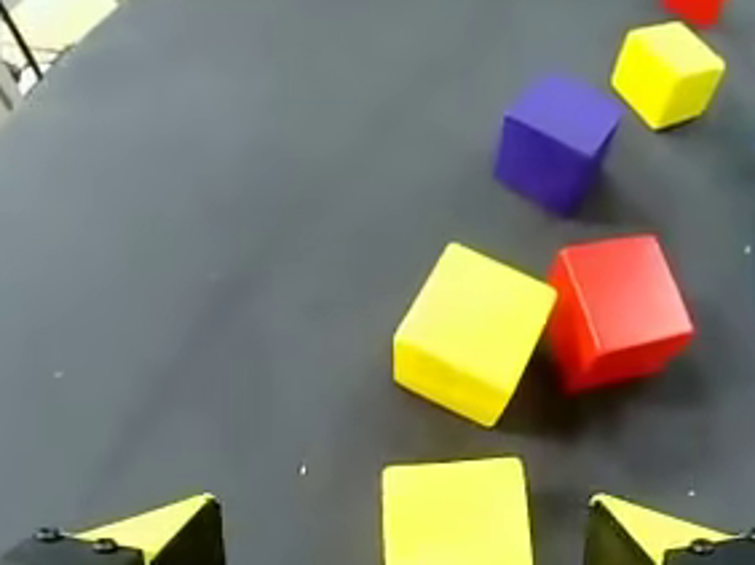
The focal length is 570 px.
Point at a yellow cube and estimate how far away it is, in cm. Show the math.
Pixel: (469, 336)
Edges: (413, 304), (526, 360)
Size in the image = √((526 − 413)² + (360 − 304)²) = 126 px
Actual size ≈ 2.9 cm
Distance = focal length × actual size / size in the image = 570 × 2.9 / 126 = 13.1 cm
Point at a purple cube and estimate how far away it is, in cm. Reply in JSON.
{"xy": [558, 129], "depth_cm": 15.9}
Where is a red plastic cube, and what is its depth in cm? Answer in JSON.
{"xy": [617, 325], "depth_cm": 13.1}
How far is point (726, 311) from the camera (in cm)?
16.7
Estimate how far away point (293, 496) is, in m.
0.140
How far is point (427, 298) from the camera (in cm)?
13.2
